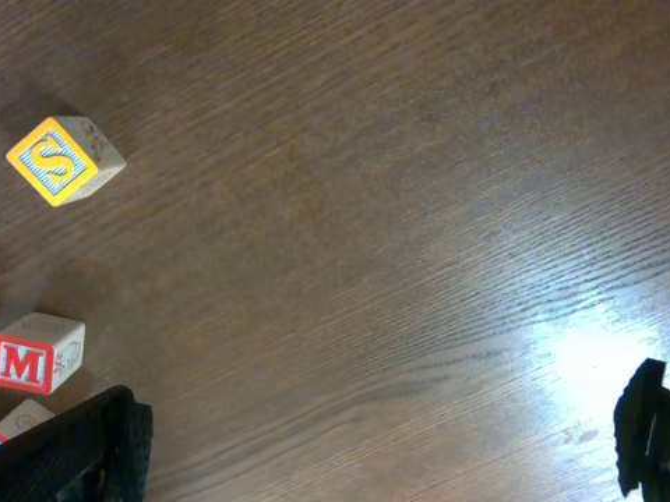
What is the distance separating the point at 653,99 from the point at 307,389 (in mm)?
256

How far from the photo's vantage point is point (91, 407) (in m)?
0.080

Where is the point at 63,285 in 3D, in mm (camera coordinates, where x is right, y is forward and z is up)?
(-153, 263, -19)

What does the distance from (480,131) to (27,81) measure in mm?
232

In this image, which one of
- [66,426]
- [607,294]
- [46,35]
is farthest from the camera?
[607,294]

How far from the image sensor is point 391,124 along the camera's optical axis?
0.236m

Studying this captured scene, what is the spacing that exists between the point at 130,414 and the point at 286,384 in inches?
7.81

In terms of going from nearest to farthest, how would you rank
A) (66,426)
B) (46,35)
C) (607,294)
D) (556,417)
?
(66,426) → (46,35) → (607,294) → (556,417)

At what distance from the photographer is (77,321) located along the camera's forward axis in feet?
0.883

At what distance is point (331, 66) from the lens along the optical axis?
0.750ft

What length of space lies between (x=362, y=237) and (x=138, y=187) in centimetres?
12.3

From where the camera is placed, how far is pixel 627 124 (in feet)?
0.769

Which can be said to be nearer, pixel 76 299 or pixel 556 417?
pixel 76 299

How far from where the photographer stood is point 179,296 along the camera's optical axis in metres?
0.265

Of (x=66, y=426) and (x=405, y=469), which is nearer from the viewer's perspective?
(x=66, y=426)

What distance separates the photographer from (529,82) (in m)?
0.229

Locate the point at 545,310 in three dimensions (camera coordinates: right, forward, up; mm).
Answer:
(127, 266, -36)

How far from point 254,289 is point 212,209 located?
0.166ft

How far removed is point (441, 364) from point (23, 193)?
0.254m

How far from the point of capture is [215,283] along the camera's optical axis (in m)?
0.262

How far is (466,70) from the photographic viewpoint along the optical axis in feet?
0.748

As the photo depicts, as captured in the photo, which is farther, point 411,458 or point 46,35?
point 411,458

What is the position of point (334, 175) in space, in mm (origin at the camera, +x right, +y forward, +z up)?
(0, 244, 41)
